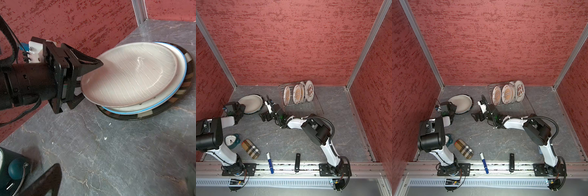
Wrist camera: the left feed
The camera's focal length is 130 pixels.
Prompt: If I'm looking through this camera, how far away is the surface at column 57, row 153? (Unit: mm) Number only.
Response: 289

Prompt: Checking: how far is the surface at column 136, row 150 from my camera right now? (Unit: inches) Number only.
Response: 8.0

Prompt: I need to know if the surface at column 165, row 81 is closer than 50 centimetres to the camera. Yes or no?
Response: yes

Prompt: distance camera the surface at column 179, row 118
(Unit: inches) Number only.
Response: 7.7

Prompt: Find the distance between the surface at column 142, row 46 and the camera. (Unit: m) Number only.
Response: 0.305

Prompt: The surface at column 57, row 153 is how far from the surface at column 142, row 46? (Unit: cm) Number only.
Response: 30.0

